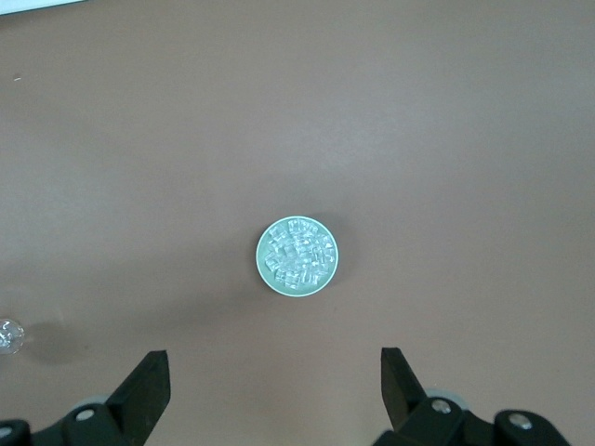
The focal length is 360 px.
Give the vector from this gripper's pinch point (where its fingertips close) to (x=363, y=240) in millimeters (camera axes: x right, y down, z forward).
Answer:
(125, -32, 476)

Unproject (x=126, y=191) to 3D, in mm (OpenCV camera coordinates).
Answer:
(-303, -57, 628)

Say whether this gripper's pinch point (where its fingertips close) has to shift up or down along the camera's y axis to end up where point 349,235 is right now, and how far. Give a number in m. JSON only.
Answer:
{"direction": "up", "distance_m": 0.040}

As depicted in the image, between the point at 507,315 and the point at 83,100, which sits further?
the point at 507,315

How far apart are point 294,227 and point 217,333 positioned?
24.6 cm

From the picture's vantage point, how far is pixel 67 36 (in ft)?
1.964

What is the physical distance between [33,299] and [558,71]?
1.010 m

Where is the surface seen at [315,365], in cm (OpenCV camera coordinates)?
(3.0, 26.2, 66.5)

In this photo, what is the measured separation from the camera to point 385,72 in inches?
23.94

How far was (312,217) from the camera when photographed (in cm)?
63.4

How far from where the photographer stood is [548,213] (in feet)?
2.088

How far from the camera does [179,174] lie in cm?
62.5

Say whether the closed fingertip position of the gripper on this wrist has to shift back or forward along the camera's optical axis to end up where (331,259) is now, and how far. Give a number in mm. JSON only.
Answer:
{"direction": "forward", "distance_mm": 430}

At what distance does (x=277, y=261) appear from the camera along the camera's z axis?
0.606 m

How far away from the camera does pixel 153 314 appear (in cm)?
65.2

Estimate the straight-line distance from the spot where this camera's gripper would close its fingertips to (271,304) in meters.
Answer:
0.496

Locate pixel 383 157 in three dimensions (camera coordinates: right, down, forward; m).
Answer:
(0.145, -0.116, 0.624)

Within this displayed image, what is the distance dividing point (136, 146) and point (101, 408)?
0.593 metres

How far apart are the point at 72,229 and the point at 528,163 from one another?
813 mm

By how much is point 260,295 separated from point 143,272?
0.214 metres

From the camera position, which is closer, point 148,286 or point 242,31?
point 242,31

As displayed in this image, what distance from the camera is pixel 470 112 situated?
61.6 centimetres

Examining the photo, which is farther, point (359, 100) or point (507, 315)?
point (507, 315)

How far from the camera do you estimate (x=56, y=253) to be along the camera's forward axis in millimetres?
639

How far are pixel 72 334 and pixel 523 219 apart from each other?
845mm
